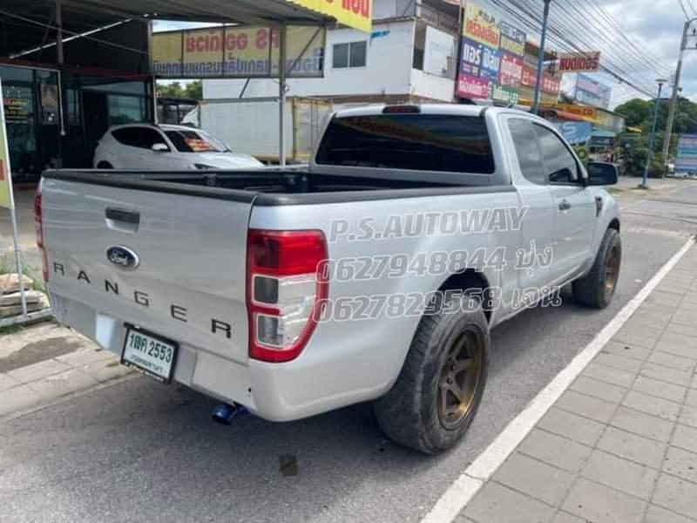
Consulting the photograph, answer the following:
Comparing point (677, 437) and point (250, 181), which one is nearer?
point (677, 437)

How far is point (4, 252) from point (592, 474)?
247 inches

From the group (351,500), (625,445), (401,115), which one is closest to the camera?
(351,500)

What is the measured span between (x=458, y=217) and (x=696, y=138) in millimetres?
40633

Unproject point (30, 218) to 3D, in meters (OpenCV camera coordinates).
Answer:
(-5.36, -0.73, 9.20)

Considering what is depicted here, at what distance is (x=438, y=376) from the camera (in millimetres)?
2762

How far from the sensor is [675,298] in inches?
252

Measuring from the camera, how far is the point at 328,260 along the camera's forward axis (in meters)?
2.12

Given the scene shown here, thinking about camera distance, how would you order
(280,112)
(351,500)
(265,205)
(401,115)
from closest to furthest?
(265,205), (351,500), (401,115), (280,112)

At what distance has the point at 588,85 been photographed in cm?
4550

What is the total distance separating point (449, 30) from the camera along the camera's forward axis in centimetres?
2883

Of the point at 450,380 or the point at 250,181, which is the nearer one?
the point at 450,380

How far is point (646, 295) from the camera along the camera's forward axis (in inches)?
253

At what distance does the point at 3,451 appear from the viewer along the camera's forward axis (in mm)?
2900

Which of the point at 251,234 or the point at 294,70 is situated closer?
the point at 251,234

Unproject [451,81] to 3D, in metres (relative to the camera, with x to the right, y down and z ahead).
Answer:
(5.00, -8.72, 26.50)

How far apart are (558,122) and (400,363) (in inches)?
1092

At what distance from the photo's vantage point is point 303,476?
276cm

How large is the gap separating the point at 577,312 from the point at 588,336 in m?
0.69

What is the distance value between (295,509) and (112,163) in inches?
441

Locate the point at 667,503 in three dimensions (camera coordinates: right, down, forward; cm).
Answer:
(153, 116, 263)

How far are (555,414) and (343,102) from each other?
24.0 meters

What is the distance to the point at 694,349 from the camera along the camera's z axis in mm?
4719
